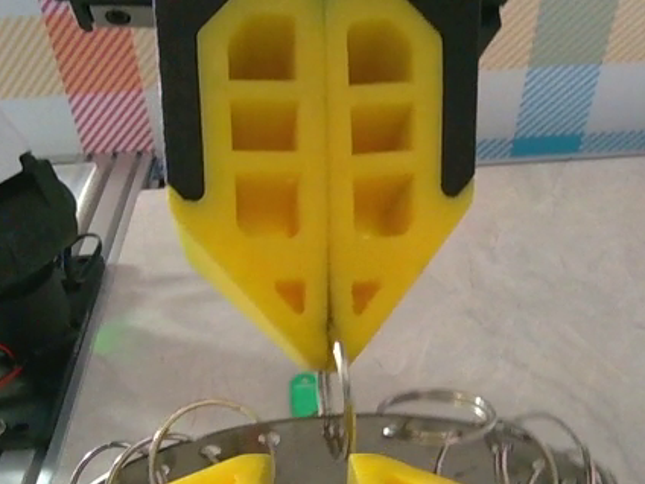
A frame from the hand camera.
- depth to the point at x=489, y=177 (cm): 64.2
- camera proximity the point at x=425, y=119 vs the point at x=50, y=247: point at x=425, y=119
- the point at x=49, y=11 camera depth (cm): 60.8
- the point at x=537, y=385 depth estimate (cm): 41.3
